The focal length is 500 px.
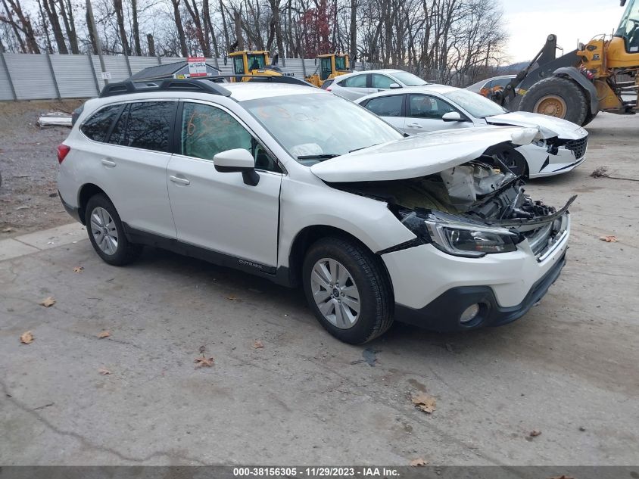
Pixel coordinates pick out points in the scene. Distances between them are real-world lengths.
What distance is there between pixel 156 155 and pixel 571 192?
6147 millimetres

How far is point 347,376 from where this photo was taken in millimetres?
3301

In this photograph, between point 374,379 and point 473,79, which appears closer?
point 374,379

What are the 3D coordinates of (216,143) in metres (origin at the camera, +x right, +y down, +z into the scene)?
(-0.87, -0.81, 4.19)

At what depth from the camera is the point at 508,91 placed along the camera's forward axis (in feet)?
45.3

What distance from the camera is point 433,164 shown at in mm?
3085

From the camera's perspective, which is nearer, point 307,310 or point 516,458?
point 516,458

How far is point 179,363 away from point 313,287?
1.10 metres

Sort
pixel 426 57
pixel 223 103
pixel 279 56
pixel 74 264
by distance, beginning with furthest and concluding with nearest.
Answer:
pixel 426 57 > pixel 279 56 > pixel 74 264 > pixel 223 103

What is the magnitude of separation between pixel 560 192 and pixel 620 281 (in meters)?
3.52

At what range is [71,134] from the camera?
565 cm

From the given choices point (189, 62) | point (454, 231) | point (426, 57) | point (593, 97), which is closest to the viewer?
point (454, 231)

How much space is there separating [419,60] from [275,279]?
4308cm

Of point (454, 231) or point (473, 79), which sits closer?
point (454, 231)

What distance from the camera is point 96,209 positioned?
540 centimetres

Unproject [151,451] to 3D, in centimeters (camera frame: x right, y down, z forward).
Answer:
(-92, 116, 272)

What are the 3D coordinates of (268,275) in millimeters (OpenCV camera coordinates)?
(-412, 287, 4008)

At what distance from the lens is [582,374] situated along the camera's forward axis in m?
3.19

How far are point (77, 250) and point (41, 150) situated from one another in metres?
9.07

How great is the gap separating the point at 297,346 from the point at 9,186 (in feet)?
25.8

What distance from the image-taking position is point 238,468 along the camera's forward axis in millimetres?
2580

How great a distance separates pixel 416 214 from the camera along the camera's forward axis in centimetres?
318

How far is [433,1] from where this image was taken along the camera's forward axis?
43837 millimetres
